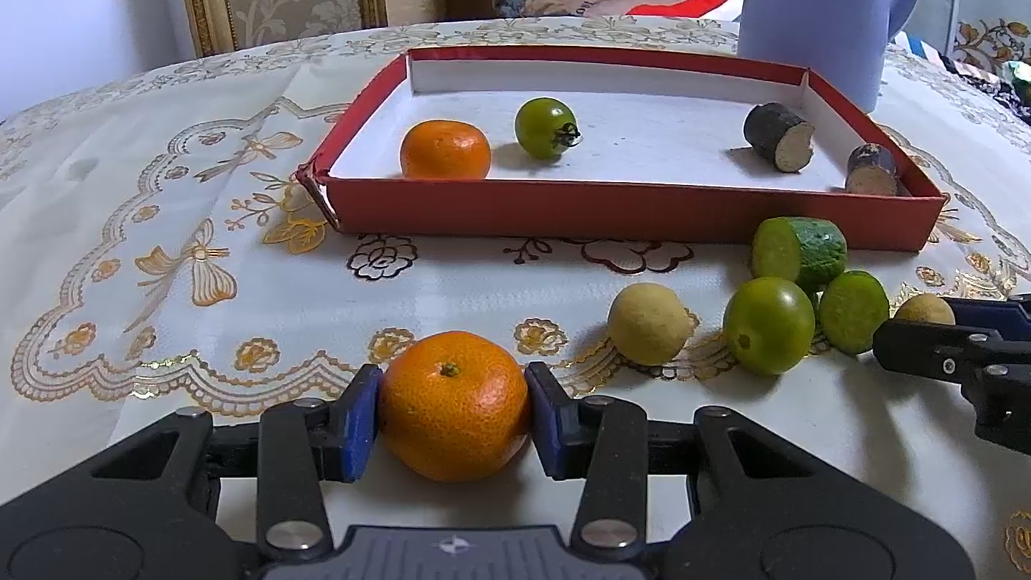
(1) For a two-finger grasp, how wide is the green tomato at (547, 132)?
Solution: 3.4cm.
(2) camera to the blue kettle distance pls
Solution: 33.2cm.
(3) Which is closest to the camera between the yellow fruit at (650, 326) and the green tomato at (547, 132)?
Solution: The yellow fruit.
